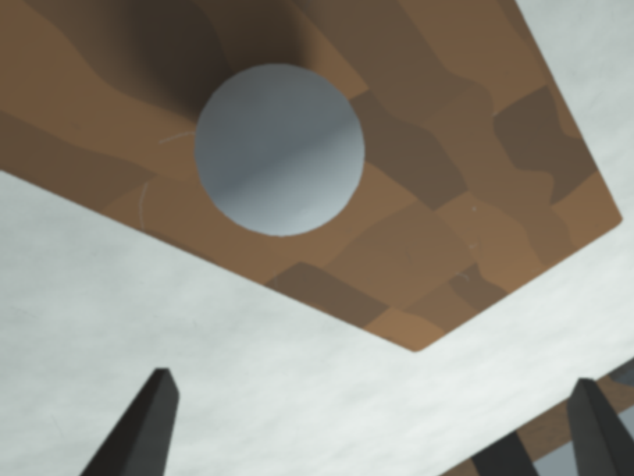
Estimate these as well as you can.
**Question:** Is the ball at (278, 149) sitting left or right of the fingertips? Reply in plain English.
**Answer:** Left for the ball at (278, 149).

**Question:** Tell me which is closer to the gripper: the point at (118, 43) or the point at (627, 155). Reply in plain English.
**Answer:** It's the point at (118, 43) that's closer.

**Question:** How far to the side of the end effector does the point at (39, 472) lie? No need to be exact. Reply in plain English.
**Answer:** It comes to 25cm left.

**Question:** Teleop check — nudging the hand 15cm forward, would it still be short of the ball at (278, 149)?
**Answer:** Nope.

**Question:** By how much should the gripper move forward to bring its tips level with the point at (39, 472)? No need to be exact. Reply in plain English.
**Answer:** I'd say 12cm.

